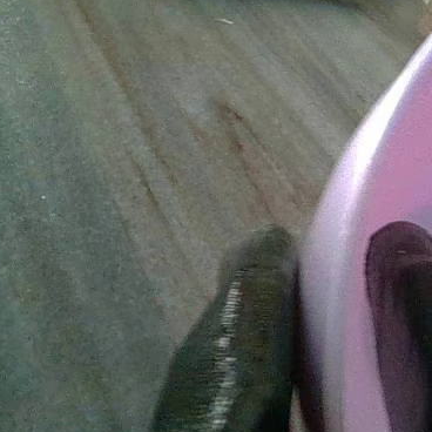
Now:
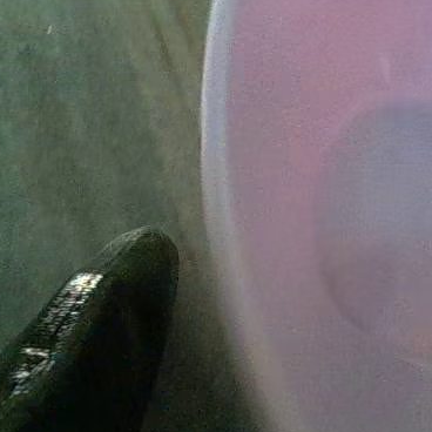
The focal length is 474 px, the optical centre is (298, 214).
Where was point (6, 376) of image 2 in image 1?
on the gripper
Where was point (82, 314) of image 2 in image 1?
on the gripper
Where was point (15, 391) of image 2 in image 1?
on the gripper
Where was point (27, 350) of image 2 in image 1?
on the gripper
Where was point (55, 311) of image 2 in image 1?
on the gripper
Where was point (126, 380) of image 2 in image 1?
on the gripper
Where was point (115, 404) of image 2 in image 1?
on the gripper
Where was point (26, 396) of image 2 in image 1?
on the gripper
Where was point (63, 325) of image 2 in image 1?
on the gripper
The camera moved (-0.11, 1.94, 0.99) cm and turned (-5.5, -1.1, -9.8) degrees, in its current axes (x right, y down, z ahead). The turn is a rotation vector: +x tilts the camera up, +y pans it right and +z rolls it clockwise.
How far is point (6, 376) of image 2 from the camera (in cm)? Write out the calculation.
Match in image 1: it moves with the camera, so can't triangulate
Depth ≈ 6.0 cm
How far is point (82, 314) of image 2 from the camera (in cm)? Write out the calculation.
Match in image 1: it moves with the camera, so can't triangulate
Depth ≈ 6.7 cm
